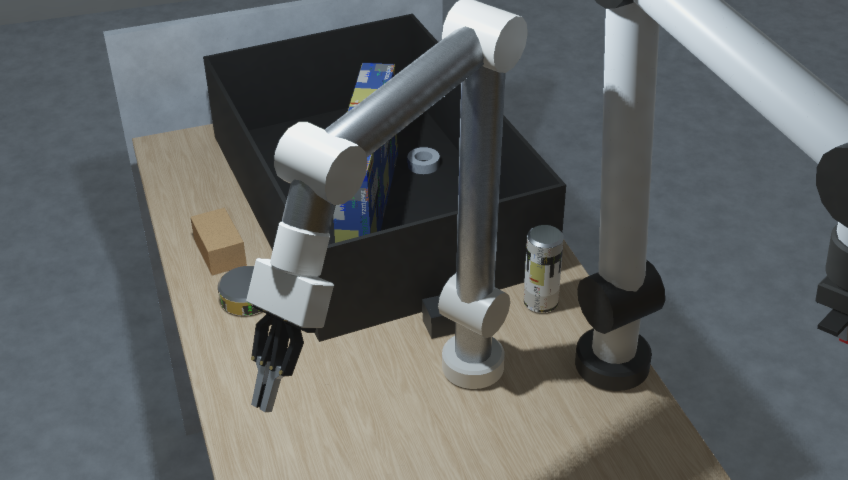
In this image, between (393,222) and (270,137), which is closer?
(393,222)

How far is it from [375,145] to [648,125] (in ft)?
1.202

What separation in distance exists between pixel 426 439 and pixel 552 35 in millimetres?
2995

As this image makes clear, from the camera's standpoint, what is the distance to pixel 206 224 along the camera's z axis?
1842 millimetres

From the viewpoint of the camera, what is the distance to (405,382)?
64.16 inches

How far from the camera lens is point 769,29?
4333 mm

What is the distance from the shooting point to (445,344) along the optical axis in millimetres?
1643

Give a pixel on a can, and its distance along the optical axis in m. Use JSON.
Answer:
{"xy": [543, 268], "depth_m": 1.682}

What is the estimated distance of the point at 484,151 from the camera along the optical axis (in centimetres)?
139.3

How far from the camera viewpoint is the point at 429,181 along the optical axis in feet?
6.591

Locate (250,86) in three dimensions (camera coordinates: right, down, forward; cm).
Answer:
(-31.6, -27.9, 209.1)

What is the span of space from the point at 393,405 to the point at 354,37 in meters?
0.803

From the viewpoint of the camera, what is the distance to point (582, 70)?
4.109 m

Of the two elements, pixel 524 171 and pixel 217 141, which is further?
pixel 217 141

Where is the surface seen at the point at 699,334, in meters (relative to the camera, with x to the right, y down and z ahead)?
(0.725, 0.249, 3.025)

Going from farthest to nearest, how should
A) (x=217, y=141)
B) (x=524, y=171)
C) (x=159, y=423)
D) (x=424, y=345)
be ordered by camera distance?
(x=159, y=423), (x=217, y=141), (x=524, y=171), (x=424, y=345)

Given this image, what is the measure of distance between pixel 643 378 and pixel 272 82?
90.3 cm

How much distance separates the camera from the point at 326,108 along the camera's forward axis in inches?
85.99
